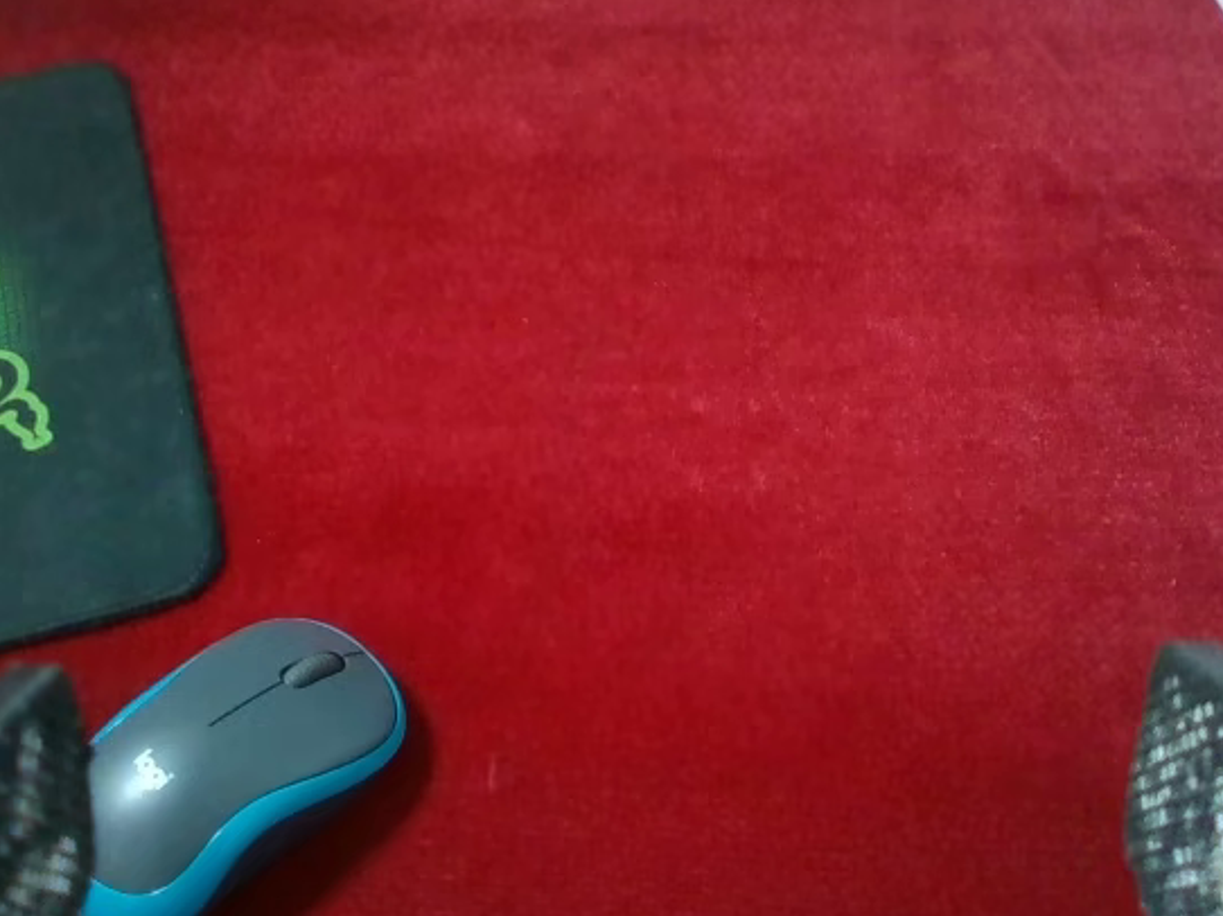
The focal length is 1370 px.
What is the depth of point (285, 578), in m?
0.421
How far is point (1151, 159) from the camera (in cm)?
53.2
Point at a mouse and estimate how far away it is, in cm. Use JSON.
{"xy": [256, 738], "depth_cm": 35.1}
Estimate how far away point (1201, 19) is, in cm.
58.8
